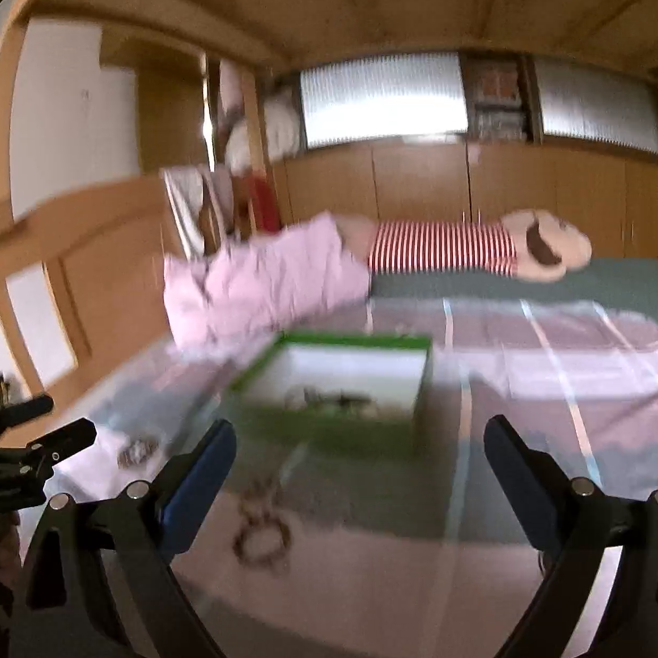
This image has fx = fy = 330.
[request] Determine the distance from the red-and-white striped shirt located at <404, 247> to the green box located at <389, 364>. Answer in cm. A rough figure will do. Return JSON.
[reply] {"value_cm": 66}
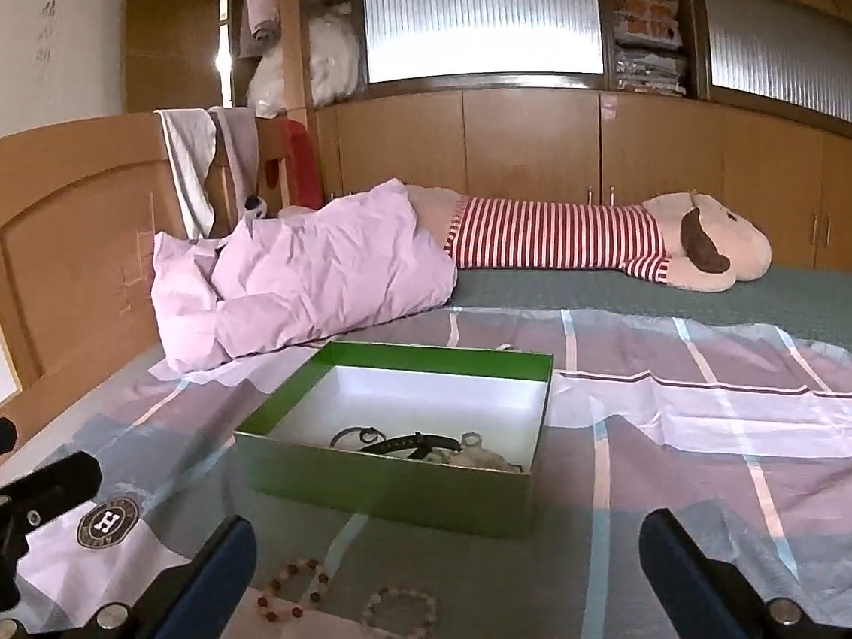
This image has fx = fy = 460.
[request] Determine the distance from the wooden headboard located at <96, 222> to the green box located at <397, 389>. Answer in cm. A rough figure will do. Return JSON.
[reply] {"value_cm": 58}
